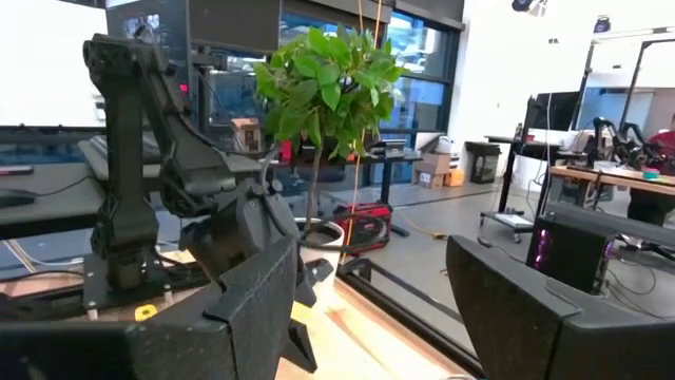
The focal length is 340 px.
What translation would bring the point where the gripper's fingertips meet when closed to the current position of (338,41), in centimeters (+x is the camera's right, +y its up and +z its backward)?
(-1.8, 20.3, -31.6)

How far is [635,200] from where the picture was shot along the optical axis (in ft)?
9.43

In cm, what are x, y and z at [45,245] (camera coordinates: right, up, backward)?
(-189.3, -35.2, -214.2)

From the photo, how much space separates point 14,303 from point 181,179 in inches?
15.25

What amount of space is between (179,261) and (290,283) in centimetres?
71.9

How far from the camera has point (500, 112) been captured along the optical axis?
205.71 inches

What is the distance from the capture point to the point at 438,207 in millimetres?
4329

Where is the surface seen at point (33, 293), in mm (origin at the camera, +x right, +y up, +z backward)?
(-494, -165, -537)

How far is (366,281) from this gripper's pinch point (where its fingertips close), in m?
0.60

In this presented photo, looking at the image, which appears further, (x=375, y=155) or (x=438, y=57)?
(x=438, y=57)

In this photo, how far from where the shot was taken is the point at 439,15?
472.4 centimetres

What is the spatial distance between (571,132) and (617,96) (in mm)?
1563

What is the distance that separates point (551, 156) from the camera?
3044mm

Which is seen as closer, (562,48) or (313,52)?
(313,52)

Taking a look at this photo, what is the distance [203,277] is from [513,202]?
4011mm

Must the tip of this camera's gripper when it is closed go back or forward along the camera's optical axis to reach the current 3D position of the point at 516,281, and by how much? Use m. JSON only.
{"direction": "back", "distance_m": 0.036}

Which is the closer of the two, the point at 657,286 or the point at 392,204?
the point at 657,286

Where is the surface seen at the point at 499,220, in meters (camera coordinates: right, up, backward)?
(1.606, -0.313, -3.530)

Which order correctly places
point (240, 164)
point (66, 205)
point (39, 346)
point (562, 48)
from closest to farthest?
point (39, 346), point (66, 205), point (240, 164), point (562, 48)

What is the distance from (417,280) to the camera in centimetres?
251.1

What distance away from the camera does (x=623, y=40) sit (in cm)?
406.1

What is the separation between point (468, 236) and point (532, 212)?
835 millimetres

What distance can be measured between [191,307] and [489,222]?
4200 millimetres

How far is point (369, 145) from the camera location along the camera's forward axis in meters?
2.94

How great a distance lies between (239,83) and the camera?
11.487 ft

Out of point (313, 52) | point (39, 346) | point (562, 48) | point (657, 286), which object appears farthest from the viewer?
point (562, 48)

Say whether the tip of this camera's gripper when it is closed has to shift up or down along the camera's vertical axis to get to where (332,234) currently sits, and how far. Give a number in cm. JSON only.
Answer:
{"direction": "down", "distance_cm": 6.1}
